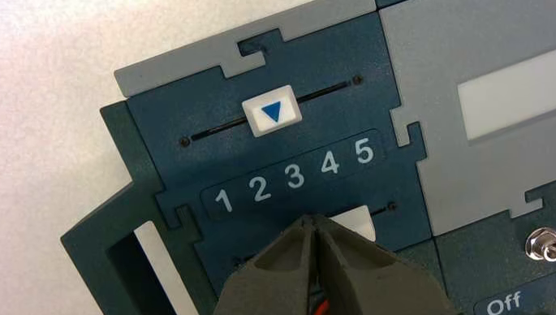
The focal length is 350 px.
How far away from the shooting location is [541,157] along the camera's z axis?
15.0cm

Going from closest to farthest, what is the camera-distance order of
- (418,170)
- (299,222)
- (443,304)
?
(443,304) → (299,222) → (418,170)

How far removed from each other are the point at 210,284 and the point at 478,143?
12.9 centimetres

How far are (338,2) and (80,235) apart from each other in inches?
5.29

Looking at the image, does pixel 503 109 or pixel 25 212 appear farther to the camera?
pixel 25 212

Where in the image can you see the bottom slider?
(355, 223)

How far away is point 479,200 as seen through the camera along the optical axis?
152mm

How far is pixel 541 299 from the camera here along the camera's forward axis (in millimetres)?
167

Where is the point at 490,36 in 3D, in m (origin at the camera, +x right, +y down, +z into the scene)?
(0.084, -0.048, 0.136)

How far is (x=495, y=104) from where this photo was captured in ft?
0.47

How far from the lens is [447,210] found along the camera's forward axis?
0.15m

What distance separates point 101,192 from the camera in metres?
0.23

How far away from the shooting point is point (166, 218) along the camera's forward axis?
14.2 centimetres

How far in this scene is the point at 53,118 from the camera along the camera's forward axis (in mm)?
214

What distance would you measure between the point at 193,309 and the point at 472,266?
0.600 feet

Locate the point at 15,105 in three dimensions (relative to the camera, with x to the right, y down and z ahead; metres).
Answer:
(-0.153, -0.030, 0.211)

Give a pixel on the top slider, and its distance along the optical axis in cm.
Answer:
(272,111), 12.1 cm

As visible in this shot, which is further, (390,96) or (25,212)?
(25,212)
